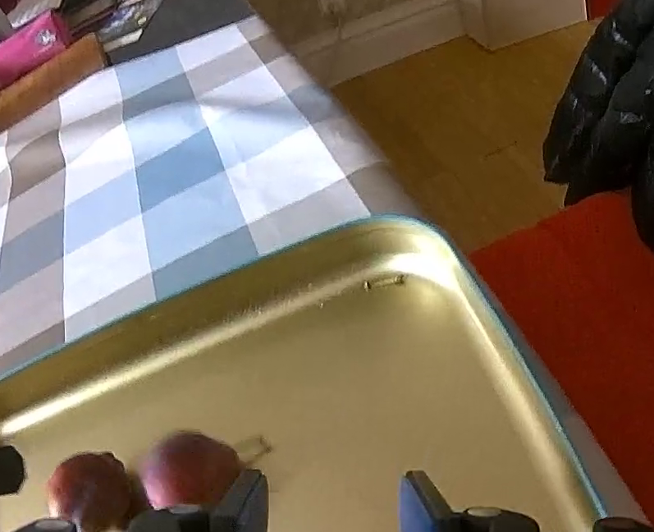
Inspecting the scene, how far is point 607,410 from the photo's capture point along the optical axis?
1.619ft

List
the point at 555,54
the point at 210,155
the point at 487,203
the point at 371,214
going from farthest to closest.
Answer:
1. the point at 555,54
2. the point at 487,203
3. the point at 210,155
4. the point at 371,214

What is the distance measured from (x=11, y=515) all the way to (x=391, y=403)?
7.98 inches

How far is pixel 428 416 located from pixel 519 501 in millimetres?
53

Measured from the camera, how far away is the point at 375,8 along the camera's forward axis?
175.3 cm

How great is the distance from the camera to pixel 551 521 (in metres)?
0.193

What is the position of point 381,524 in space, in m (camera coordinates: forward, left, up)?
(0.218, -0.021, -0.098)

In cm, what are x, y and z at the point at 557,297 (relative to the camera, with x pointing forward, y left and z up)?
(59.5, -23.5, -2.9)

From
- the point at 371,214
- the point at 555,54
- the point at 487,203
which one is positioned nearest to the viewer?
the point at 371,214

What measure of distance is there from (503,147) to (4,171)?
1204mm

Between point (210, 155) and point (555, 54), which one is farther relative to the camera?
point (555, 54)

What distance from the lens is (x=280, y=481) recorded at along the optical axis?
0.243 metres

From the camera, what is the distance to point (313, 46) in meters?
1.774

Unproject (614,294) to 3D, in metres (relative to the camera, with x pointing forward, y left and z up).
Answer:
(0.576, -0.292, -0.023)

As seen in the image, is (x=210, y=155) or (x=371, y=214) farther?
(x=210, y=155)

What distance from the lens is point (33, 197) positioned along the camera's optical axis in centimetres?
48.5

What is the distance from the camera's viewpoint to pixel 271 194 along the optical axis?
37.5 centimetres

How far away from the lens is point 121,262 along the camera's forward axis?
1.237ft

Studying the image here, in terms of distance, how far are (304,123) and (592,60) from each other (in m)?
0.486

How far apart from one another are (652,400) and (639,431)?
0.035 meters

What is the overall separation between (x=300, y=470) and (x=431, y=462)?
0.179ft

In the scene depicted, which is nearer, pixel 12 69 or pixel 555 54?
pixel 12 69

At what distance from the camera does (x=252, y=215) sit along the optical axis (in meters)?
0.366
